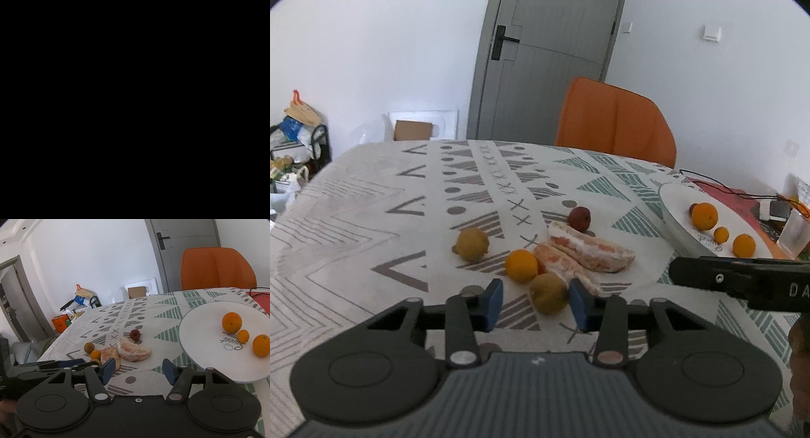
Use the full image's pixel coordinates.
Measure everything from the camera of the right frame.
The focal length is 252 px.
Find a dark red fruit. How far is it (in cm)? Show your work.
Location: (579, 218)
Edges: (569, 213), (589, 223)
Size in the image = sqrt((589 - 569)^2 + (223 - 213)^2) = 22 px
Real size: about 2.4 cm
Distance = focal length * real size / size in the image = 252 * 2.4 / 22 = 27.5 cm
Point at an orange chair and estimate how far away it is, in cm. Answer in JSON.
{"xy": [614, 121], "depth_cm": 75.6}
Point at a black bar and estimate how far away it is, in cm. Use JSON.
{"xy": [743, 281], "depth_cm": 9.7}
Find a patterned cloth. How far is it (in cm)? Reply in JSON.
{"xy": [371, 219], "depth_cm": 20.2}
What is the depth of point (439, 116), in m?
1.38
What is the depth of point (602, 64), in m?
1.46
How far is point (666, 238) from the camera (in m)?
0.28
